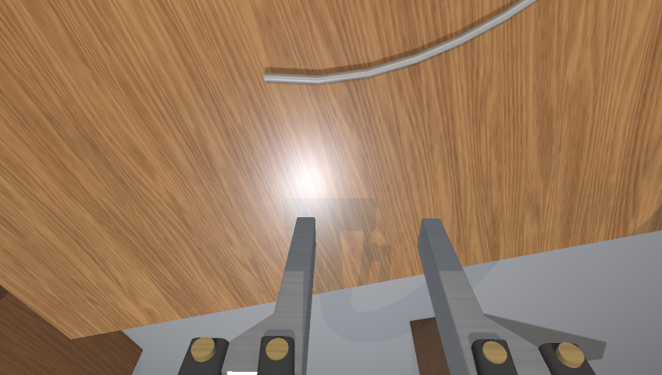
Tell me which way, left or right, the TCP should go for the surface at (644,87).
right

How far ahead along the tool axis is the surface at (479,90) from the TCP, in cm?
19.8cm

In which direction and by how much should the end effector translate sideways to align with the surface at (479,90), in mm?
right: 105mm

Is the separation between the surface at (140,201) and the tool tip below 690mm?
yes

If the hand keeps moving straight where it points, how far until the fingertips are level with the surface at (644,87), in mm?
199mm

